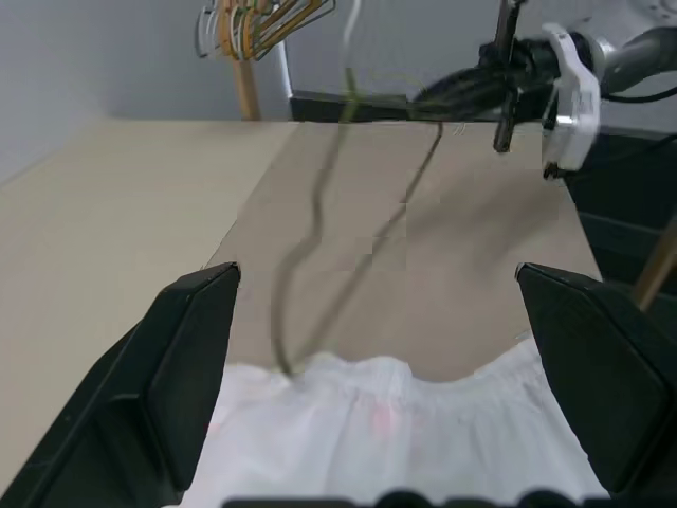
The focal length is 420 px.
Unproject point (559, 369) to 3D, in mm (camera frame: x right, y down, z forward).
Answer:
(47, 24, 87)

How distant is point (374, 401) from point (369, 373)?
0.060 feet

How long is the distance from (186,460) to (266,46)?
63.9 cm

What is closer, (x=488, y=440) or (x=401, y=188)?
(x=488, y=440)

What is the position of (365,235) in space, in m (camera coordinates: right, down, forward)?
(0.033, -0.022, 0.457)

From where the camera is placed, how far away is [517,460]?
0.257 metres

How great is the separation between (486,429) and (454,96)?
243mm

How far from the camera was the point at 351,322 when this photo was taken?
0.363 meters

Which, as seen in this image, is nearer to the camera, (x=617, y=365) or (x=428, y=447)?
(x=617, y=365)

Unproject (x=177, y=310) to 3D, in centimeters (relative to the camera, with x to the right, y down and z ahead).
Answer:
(-2.8, 1.0, 7.3)

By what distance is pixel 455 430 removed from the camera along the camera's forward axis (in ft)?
0.889

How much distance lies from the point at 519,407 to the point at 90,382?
290 millimetres

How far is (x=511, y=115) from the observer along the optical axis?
325 millimetres

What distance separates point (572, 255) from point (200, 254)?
38.3 cm

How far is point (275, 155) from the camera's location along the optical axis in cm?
63.9

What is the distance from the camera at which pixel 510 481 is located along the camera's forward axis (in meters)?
0.249

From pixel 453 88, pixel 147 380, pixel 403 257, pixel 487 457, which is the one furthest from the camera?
pixel 403 257

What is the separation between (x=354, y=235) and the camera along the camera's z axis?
45.9cm

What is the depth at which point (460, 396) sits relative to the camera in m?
0.293

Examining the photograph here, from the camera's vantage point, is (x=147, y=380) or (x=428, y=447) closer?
(x=147, y=380)

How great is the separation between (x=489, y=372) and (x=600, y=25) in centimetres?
28.3

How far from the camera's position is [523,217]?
45.4 cm

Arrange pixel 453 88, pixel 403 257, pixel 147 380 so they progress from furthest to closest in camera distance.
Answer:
pixel 403 257 → pixel 453 88 → pixel 147 380
